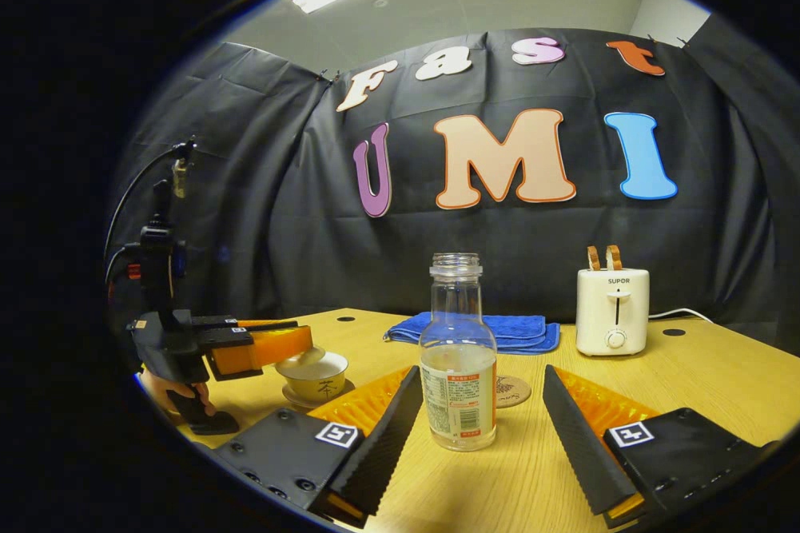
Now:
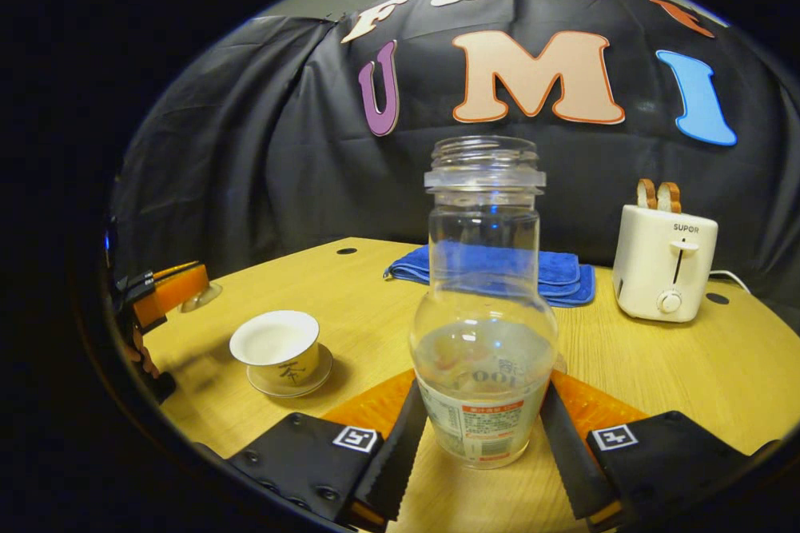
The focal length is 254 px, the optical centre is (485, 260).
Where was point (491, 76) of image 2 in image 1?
[466, 164]
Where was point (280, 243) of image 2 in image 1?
[280, 307]
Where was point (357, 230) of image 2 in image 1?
[352, 302]
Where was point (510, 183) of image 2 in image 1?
[467, 272]
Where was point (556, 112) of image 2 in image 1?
[519, 195]
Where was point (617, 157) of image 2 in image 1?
[571, 228]
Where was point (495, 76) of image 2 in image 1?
[470, 163]
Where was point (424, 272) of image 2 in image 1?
[417, 335]
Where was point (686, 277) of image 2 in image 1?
[626, 318]
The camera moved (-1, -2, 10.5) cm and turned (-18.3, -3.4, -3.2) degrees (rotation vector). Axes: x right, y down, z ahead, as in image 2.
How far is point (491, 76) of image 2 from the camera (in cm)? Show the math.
In image 1: (466, 164)
Lens distortion: too large to triangulate
Depth by eye ≈ 43.8 cm
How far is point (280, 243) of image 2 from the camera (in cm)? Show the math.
In image 1: (280, 307)
Lens distortion: too large to triangulate
Depth by eye ≈ 74.1 cm
